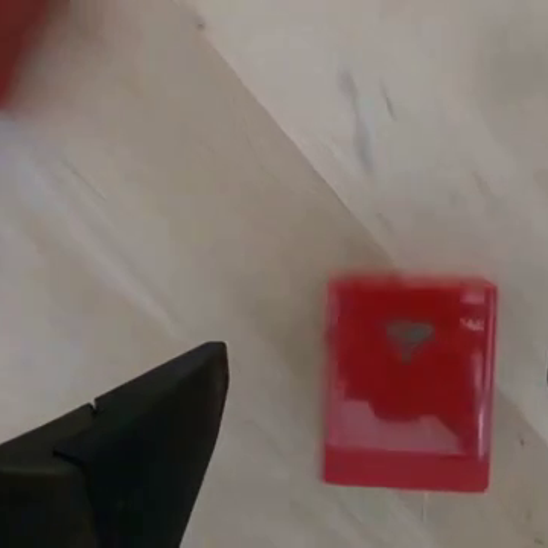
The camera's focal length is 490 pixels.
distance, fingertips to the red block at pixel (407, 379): 24 mm
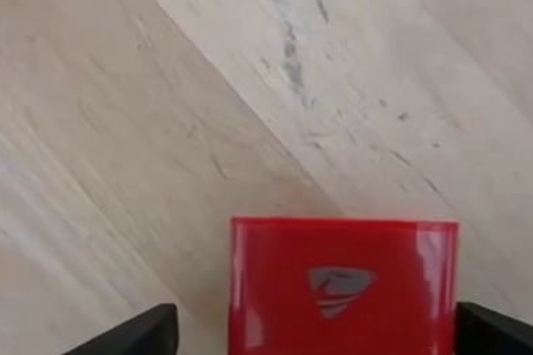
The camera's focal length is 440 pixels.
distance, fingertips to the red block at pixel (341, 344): 23 mm
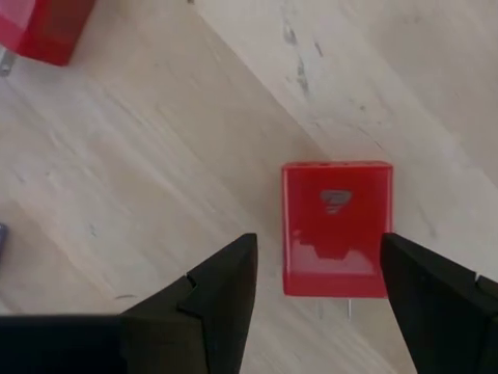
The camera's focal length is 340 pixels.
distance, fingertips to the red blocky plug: 28 mm
